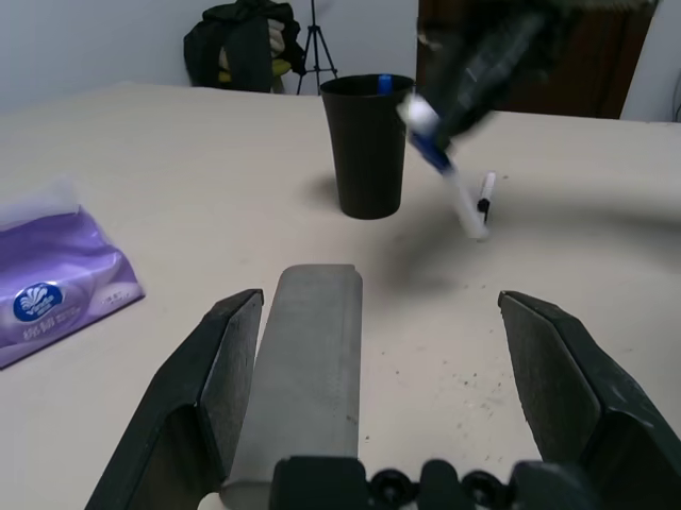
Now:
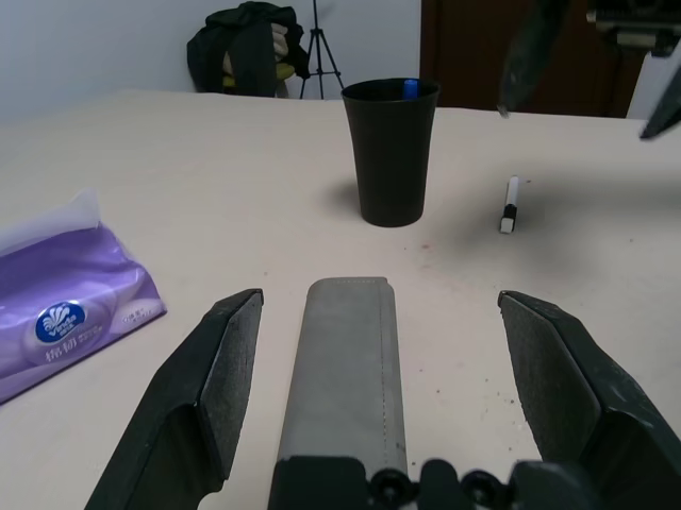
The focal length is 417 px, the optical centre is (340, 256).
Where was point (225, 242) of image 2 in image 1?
[206, 232]
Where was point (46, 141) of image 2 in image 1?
[37, 132]
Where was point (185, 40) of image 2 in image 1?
[182, 35]
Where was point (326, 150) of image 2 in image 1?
[312, 144]
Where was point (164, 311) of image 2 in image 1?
[142, 295]
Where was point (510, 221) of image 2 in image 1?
[482, 215]
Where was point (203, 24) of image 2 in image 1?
[200, 19]
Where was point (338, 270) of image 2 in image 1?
[313, 259]
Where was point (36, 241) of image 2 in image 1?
[16, 225]
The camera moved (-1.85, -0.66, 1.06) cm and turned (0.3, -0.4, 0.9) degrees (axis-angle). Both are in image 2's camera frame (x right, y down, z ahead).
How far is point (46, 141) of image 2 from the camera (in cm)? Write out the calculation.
Same point in image 1: (37, 132)
Lens distortion: small
Without the rotation = (37, 132) rotated by (-0.3, 0.4, -0.9) degrees = (40, 140)
Disparity in x = 40 − 46 = -6 px, too small to triangulate
Depth by eye ≈ 69.8 cm
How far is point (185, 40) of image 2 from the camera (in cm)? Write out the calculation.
Same point in image 1: (182, 35)
Lens distortion: small
Without the rotation = (182, 35) rotated by (-0.3, 0.4, -0.9) degrees = (182, 41)
Disparity in x = 182 − 185 = -3 px, too small to triangulate
Depth by eye ≈ 163.2 cm
